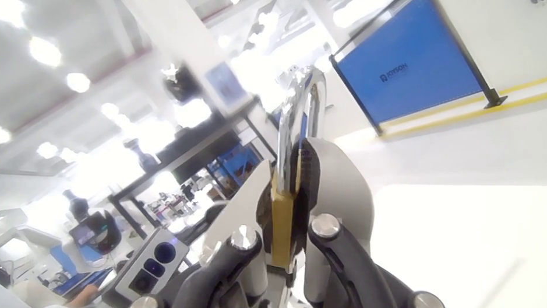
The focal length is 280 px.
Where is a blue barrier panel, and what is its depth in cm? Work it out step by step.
Position in the image: (410, 68)
Endpoints: (380, 27), (427, 107)
Size in pixels = √((427 - 380)² + (107 - 27)²) = 93 px
True size ≈ 85.9 cm
Depth = focal length × true size / size in pixels = 280 × 85.9 / 93 = 258.6 cm
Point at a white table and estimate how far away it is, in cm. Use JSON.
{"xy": [538, 279], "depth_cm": 31.3}
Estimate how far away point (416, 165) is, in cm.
223.4
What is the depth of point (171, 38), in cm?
294.6
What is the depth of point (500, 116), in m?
1.924
